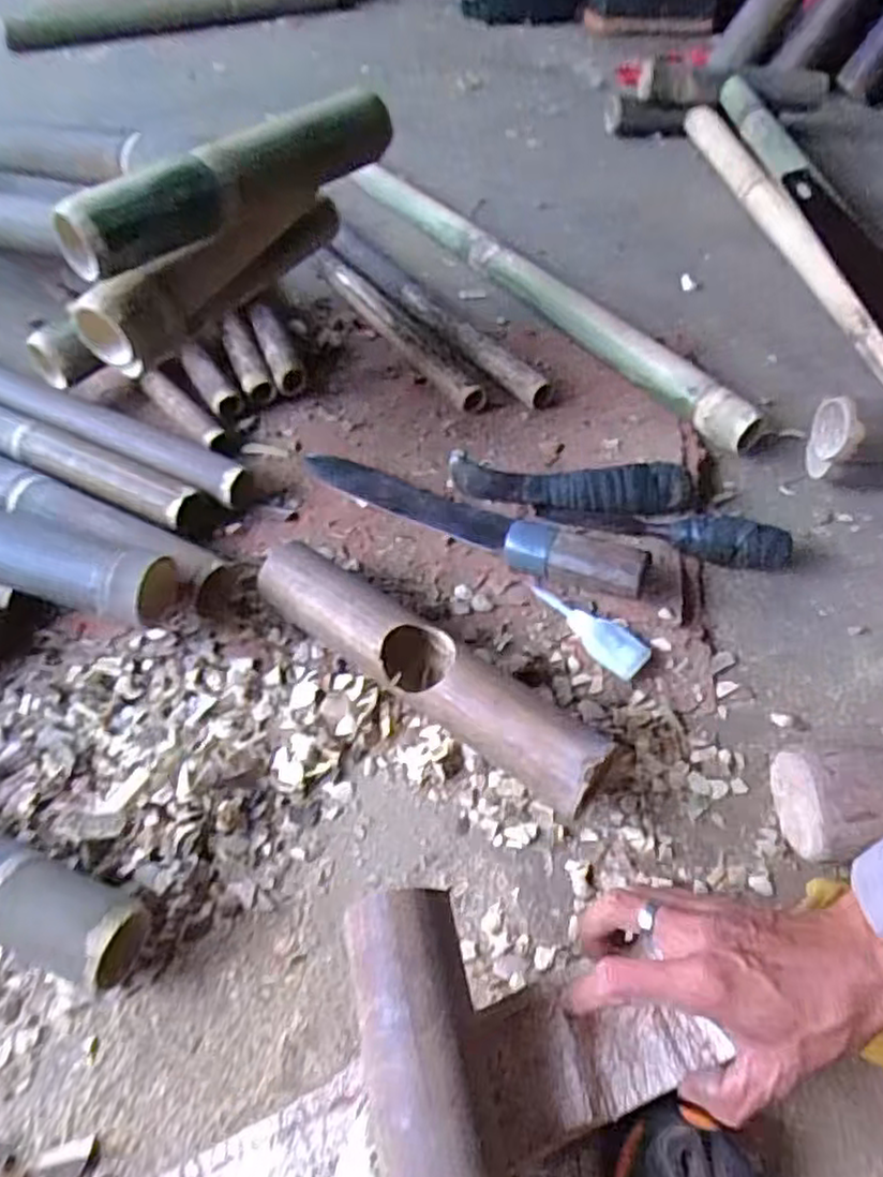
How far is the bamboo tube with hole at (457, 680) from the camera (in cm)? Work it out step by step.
Endpoints: (268, 552), (593, 784)
Physical size ≈ 27.6 cm
Size in the image = √((593 − 268)² + (784 − 552)²) = 399 px
Focal length ≈ 760 px
Distance from the camera = focal length × physical size ÷ size in the image = 760 × 27.6 ÷ 399 = 52.6 cm
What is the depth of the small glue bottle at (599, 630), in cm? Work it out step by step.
Endpoints: (534, 586), (641, 670)
Physical size ≈ 10.4 cm
Size in the image = √((641 − 534)² + (670 − 586)²) = 136 px
Distance from the camera = focal length × physical size ÷ size in the image = 760 × 10.4 ÷ 136 = 58.1 cm
